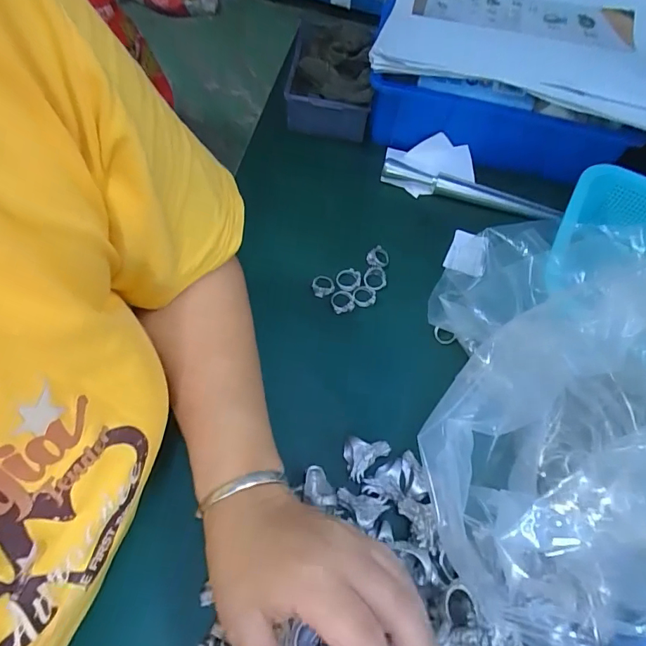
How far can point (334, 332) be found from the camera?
432 mm

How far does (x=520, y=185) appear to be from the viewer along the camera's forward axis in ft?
1.71

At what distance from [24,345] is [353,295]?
29.2cm

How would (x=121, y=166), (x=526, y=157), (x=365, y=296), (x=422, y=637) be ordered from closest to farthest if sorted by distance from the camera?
1. (x=121, y=166)
2. (x=422, y=637)
3. (x=365, y=296)
4. (x=526, y=157)

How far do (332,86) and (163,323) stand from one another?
0.37 m

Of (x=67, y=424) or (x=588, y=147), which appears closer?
(x=67, y=424)

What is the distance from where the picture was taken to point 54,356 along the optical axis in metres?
0.19

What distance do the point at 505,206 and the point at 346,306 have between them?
21.8 centimetres

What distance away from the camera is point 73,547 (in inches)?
9.16

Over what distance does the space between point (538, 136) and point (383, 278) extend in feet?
0.77

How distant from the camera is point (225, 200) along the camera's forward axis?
0.30 meters

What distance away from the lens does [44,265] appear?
172 mm

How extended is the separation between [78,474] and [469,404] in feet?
0.77

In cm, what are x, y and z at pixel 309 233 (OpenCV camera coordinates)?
(-1.5, -11.2, 54.5)

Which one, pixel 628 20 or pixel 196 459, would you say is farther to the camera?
pixel 628 20

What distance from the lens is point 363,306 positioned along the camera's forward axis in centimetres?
42.6

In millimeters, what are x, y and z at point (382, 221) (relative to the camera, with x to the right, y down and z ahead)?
(71, -119, 512)

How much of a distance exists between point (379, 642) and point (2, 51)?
0.887 feet

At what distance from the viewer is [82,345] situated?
20.0cm

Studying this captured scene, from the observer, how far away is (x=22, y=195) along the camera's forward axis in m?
0.16

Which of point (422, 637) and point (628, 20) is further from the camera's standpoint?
point (628, 20)

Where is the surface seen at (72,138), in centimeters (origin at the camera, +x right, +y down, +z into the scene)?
(-9.6, -7.1, 17.2)

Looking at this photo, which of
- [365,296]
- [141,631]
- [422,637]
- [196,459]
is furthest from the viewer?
[365,296]
